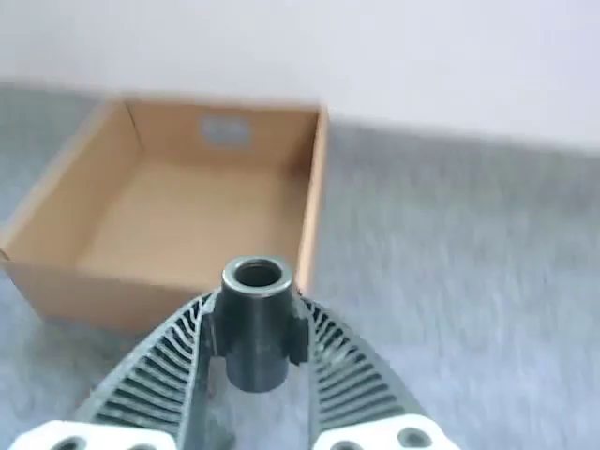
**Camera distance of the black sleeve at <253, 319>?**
approximately 104 millimeters

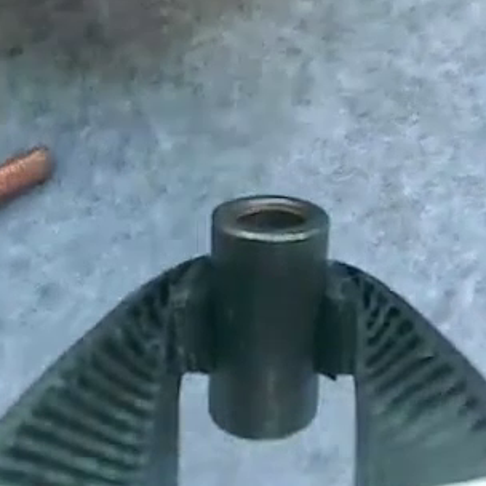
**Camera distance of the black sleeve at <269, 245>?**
approximately 112 millimeters

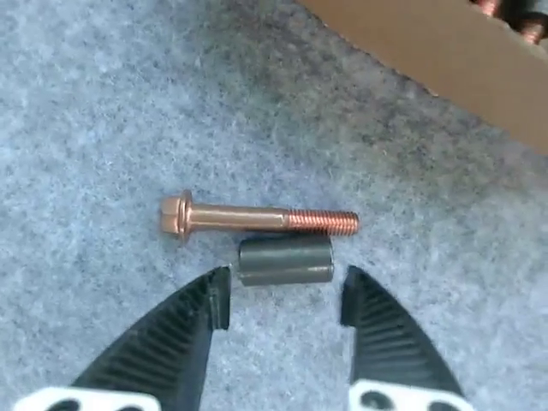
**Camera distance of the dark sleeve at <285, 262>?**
approximately 149 millimeters

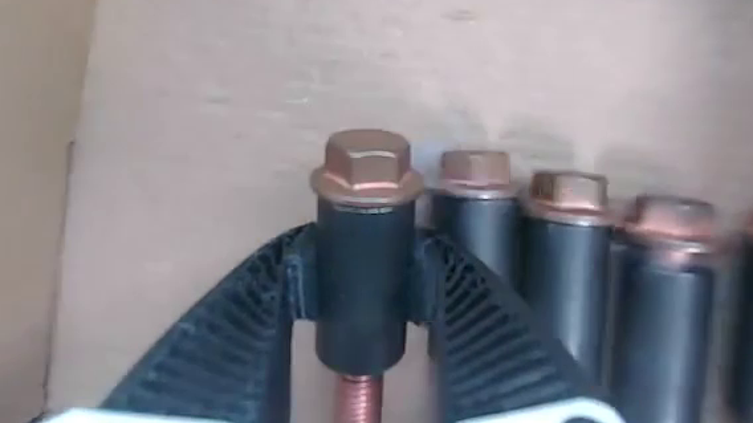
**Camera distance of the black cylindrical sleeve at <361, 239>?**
approximately 110 millimeters

